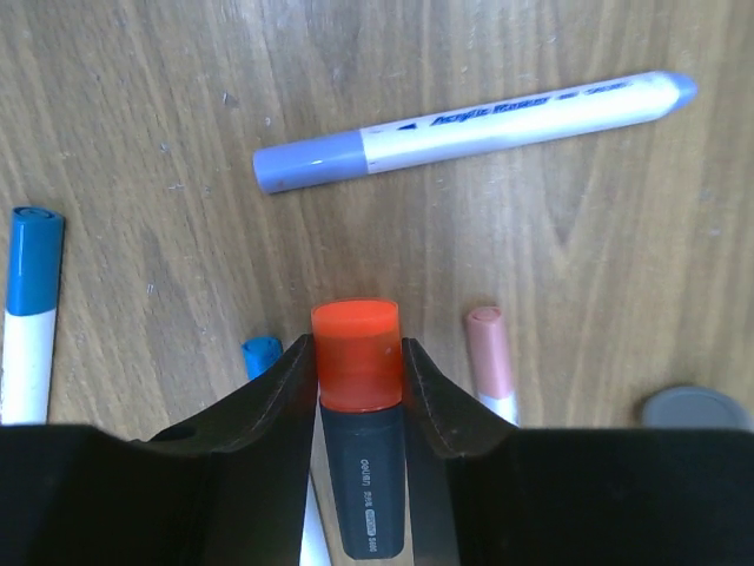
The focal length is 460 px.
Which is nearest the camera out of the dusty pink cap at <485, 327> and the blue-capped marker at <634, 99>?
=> The blue-capped marker is the nearer one.
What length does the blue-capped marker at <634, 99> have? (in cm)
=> It comes to about 12.3 cm.
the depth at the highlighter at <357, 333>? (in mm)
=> The camera is 130 mm from the highlighter at <357, 333>.
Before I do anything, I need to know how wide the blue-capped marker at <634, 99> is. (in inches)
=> Something like 0.5 in.
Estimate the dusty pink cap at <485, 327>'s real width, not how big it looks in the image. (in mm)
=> 13 mm
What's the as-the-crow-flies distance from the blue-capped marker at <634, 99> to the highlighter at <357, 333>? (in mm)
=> Around 100 mm.
